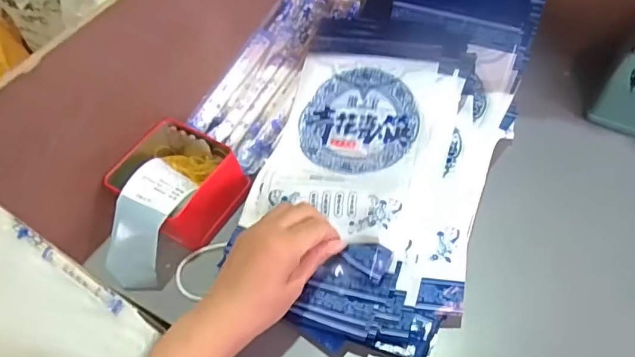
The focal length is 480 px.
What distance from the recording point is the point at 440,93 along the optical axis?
49.3 centimetres

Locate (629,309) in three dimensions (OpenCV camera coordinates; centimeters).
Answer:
(38.4, 16.0, 52.9)

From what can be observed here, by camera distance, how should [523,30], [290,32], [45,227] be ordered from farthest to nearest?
[290,32], [523,30], [45,227]

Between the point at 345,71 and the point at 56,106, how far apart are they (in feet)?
0.882

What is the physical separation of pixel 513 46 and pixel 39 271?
0.672 m

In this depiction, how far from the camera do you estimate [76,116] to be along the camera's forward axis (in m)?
0.450

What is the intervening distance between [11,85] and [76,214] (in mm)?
138

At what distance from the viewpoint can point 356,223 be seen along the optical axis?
0.434m

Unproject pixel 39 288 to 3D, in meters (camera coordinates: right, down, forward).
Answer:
(-0.363, 0.149, 0.681)

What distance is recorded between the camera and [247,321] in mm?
362

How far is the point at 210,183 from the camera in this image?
1.549 feet

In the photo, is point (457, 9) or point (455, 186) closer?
point (455, 186)

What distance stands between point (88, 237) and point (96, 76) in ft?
0.525

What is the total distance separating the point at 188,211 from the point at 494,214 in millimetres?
396

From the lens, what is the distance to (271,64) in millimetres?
581

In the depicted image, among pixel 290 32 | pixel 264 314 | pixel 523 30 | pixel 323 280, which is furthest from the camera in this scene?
pixel 290 32

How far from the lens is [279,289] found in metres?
0.374

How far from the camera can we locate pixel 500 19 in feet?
1.765

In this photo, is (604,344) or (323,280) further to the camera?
(604,344)

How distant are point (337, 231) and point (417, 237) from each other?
0.074 metres

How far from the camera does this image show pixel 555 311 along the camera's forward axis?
592 mm

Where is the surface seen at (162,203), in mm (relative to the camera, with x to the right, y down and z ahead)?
(-138, 24, 455)
